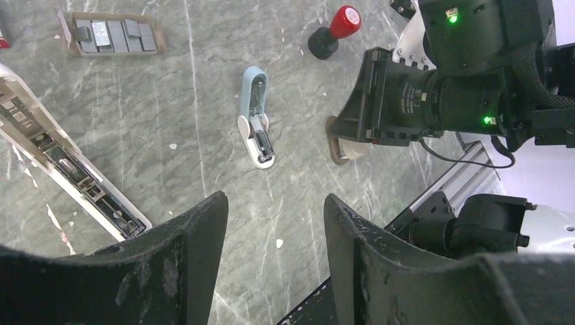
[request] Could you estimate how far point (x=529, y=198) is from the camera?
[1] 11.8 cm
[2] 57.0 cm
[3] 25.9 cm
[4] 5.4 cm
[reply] [2]
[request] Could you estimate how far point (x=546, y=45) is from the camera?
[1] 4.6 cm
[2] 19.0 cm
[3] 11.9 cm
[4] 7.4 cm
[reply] [2]
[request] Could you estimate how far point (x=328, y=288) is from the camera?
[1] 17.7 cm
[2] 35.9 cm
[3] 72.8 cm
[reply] [2]
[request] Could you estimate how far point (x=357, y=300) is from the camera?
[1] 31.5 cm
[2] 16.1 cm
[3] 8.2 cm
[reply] [3]
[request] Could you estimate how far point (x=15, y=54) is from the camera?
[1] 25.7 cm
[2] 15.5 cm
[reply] [1]
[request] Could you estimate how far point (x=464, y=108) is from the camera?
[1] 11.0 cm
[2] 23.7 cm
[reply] [2]
